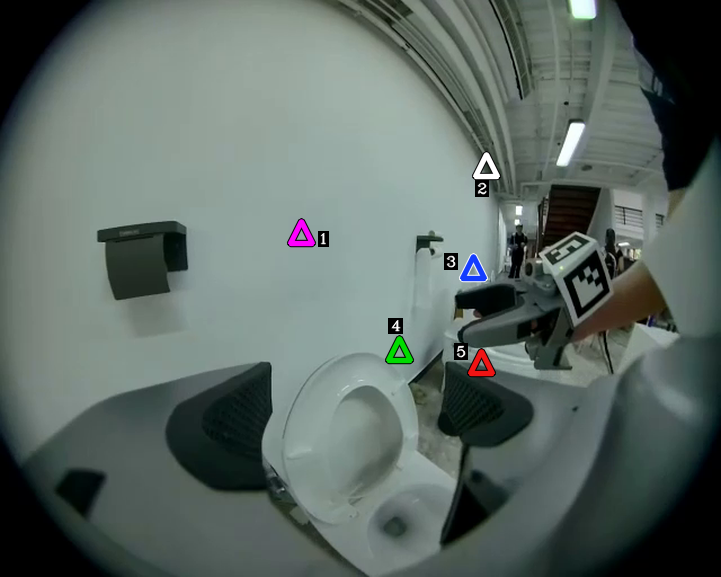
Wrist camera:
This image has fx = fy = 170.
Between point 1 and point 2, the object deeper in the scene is point 2.
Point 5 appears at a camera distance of 0.840 meters.
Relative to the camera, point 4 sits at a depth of 0.945 meters.
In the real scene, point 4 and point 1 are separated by 0.822 meters, point to point.
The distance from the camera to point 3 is 1.068 meters.
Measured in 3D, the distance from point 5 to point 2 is 3.395 meters.
